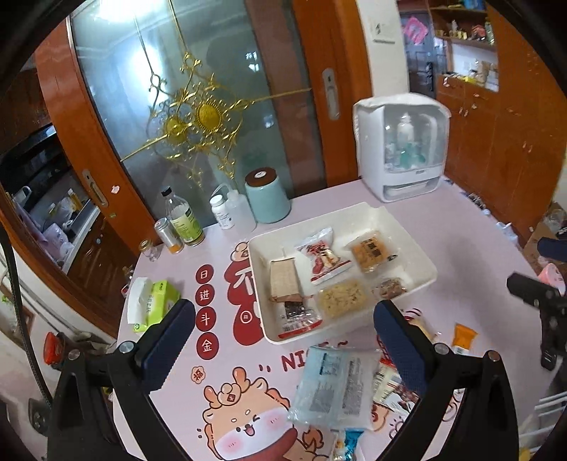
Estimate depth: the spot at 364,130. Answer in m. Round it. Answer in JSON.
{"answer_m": 0.50}

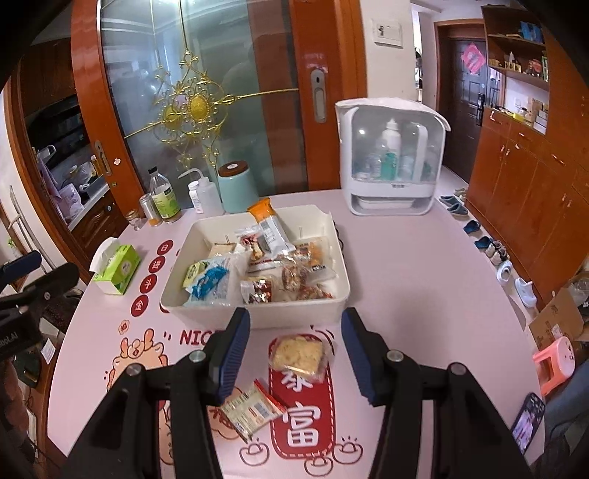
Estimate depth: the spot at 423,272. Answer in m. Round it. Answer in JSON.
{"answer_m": 0.42}

